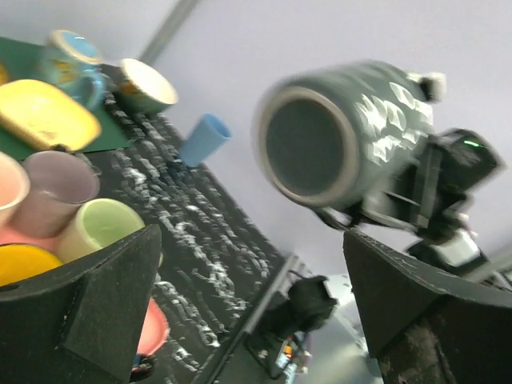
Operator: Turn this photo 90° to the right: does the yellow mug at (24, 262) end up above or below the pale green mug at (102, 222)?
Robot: above
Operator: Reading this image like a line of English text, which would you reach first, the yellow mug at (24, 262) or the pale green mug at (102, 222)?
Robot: the yellow mug
